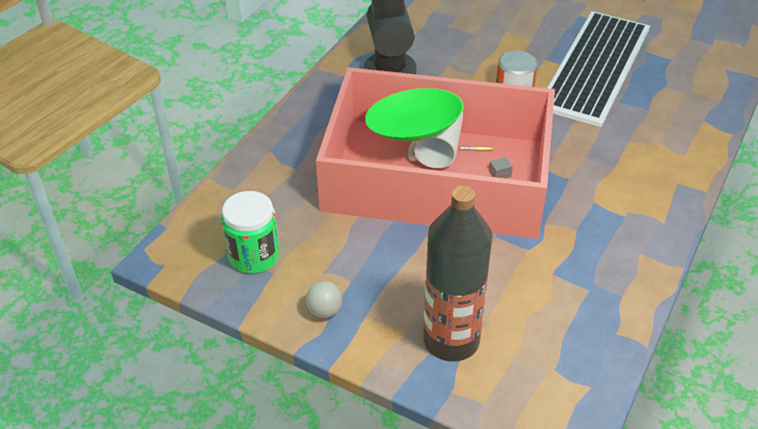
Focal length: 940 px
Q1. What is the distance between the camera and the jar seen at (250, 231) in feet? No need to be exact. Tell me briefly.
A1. Approximately 5 ft.

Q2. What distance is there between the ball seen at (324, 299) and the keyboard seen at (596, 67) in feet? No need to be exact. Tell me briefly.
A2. ~3 ft

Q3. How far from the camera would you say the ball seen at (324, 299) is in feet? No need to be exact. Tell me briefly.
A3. Estimated at 5 ft.

